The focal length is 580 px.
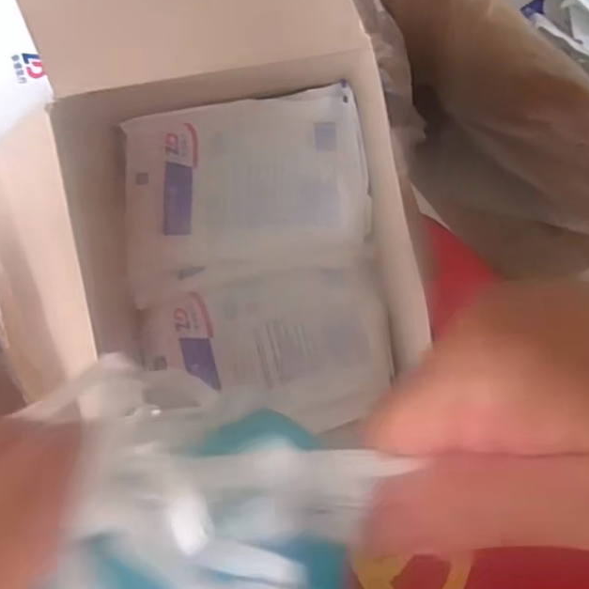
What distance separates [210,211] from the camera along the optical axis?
47.0cm

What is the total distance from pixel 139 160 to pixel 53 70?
15.8 cm

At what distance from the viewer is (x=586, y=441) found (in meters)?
0.129

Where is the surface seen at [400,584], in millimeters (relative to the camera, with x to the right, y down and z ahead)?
(39, 103, 220)

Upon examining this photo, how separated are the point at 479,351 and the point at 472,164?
605mm

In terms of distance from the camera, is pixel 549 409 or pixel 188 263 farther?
pixel 188 263

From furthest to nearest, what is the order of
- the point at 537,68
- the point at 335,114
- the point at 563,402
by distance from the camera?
the point at 537,68
the point at 335,114
the point at 563,402

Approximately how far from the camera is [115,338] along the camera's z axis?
45.7cm

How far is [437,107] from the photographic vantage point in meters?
0.684

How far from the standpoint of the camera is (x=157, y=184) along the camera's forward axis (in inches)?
18.62

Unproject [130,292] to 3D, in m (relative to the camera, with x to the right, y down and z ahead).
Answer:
(-0.128, -0.004, 0.464)

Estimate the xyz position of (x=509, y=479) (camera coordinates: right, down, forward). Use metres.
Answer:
(0.051, 0.043, 0.139)

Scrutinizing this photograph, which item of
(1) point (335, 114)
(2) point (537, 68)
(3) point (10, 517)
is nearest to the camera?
(3) point (10, 517)

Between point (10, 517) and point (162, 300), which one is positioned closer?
point (10, 517)

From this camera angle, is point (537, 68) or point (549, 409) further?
point (537, 68)

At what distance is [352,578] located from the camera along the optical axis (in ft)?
0.755

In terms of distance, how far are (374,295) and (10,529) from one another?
353mm

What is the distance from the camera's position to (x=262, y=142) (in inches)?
18.32

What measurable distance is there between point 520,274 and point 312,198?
49.6 cm

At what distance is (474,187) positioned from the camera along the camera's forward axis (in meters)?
0.717

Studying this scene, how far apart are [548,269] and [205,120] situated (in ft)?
1.747

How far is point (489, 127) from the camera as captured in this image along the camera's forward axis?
0.621 metres

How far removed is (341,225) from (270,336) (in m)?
0.106
